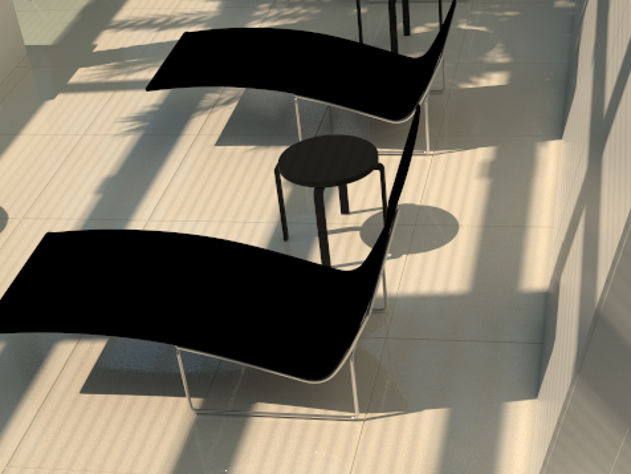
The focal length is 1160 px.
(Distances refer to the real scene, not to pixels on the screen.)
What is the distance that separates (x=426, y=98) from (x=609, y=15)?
137 centimetres

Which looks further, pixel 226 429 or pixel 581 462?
pixel 226 429

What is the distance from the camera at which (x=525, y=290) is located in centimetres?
626

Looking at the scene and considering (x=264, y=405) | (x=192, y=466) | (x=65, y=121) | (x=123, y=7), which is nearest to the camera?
(x=192, y=466)

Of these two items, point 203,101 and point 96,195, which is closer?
point 96,195

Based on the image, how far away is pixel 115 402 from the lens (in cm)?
576

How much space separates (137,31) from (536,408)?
5.74 m

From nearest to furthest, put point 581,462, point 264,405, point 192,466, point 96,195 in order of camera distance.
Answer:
point 581,462 < point 192,466 < point 264,405 < point 96,195

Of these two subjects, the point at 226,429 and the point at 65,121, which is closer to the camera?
the point at 226,429

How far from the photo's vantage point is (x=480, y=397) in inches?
217

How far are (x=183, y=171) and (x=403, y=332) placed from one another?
2.38 metres

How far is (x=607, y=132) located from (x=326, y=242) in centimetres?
185

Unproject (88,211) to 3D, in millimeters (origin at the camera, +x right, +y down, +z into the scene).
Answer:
(-1409, -135, 7497)

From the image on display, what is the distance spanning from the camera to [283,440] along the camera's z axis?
538 centimetres

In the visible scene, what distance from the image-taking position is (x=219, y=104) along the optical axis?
28.4 ft

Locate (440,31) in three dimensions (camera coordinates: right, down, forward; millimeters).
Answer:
(836, -1314, 8173)

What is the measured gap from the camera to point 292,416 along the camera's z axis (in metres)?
5.51

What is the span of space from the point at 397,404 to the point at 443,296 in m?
0.94

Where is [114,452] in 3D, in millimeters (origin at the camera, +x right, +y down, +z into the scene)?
(-954, 998, 5432)

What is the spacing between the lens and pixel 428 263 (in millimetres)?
6585

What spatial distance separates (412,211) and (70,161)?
2.45 m

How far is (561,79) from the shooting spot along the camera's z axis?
8474 mm

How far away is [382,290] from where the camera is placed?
6.40 meters
